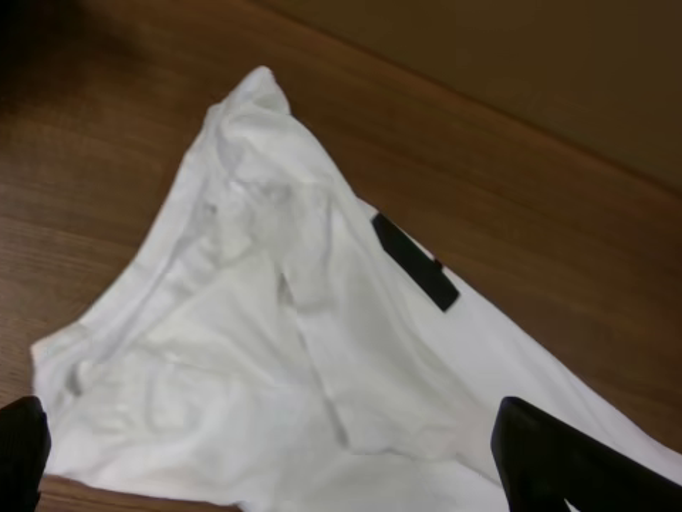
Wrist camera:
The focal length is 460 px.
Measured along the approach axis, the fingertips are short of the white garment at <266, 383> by 13.5 cm.
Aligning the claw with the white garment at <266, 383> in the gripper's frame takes 0.5 cm left and 10.9 cm down.
